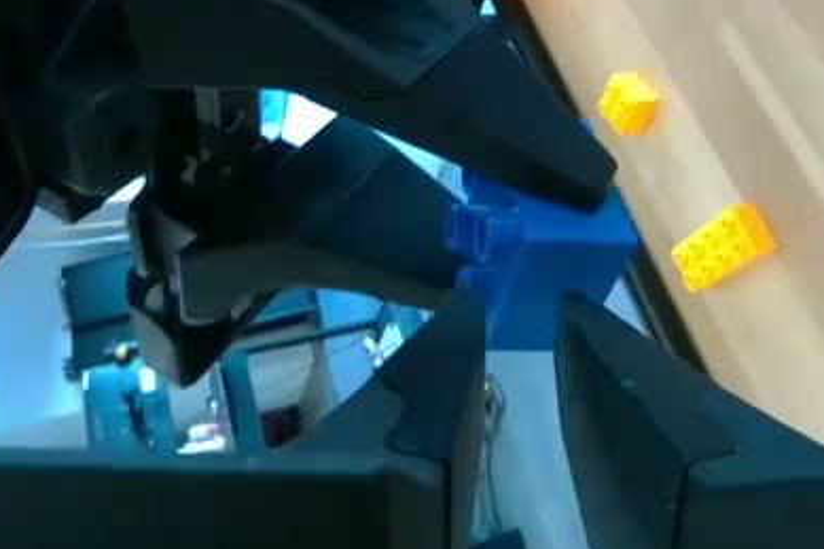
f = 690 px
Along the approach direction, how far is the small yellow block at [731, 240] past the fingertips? 289 millimeters
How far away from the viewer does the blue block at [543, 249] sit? 115 millimeters
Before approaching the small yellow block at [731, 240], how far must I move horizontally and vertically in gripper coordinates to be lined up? 157 millimeters right / 109 millimeters down
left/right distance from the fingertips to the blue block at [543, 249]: 4 millimeters right
